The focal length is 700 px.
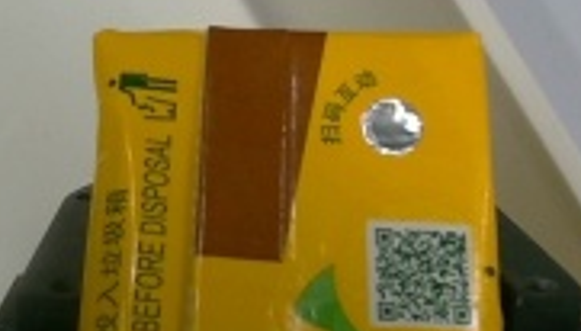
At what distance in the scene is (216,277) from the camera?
73 mm

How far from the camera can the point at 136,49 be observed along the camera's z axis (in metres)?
0.08

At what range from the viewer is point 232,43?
0.08 m

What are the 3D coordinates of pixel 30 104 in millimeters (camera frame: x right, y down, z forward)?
(-76, -18, 199)

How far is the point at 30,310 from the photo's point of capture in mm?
75

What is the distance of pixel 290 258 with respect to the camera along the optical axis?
7.4 cm

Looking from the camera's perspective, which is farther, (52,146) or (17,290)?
(52,146)

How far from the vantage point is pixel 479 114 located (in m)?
0.08

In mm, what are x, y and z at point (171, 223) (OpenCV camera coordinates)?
(-13, 6, 75)

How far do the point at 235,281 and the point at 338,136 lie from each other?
2.0cm

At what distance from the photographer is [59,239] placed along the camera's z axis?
0.281 feet

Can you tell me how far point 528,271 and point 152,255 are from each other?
0.141 ft

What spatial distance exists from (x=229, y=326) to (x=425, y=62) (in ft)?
0.12

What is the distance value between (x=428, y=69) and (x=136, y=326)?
0.04 metres

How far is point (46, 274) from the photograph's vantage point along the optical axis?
0.08 m

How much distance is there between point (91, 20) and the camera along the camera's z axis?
204 millimetres

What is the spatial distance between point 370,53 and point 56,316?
0.151 ft

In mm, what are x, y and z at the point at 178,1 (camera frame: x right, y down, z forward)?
(-33, -48, 206)

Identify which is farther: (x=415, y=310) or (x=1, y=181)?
(x=1, y=181)

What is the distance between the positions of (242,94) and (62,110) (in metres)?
0.13
